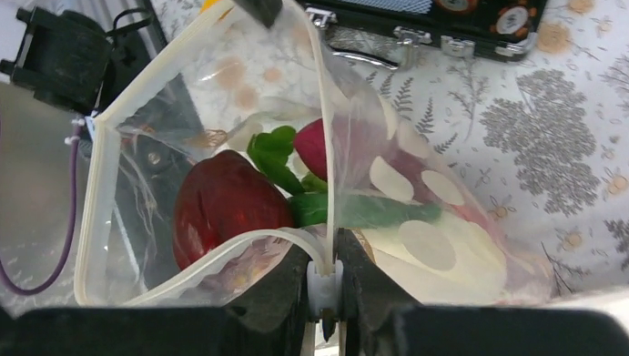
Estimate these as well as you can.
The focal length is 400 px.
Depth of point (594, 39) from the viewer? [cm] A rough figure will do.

about 34cm

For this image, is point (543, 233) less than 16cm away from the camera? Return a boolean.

false

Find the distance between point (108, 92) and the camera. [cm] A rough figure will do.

about 43cm

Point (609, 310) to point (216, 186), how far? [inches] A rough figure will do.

about 12in

